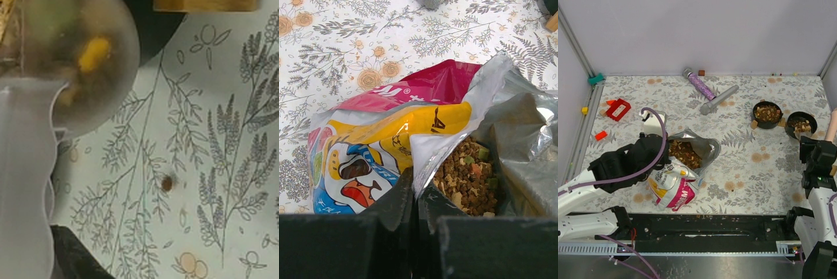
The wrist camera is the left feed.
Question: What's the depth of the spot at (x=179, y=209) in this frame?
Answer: 28.4 cm.

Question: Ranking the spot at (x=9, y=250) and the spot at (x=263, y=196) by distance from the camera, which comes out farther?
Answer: The spot at (x=263, y=196).

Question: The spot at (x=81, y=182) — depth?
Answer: 33.8 cm.

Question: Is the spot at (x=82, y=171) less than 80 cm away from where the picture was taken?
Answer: Yes.

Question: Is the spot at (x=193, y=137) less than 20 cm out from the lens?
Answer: No.

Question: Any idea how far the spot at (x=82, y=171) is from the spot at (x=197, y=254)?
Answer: 8.9 cm.

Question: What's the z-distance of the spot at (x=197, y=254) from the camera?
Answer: 27.9 cm.

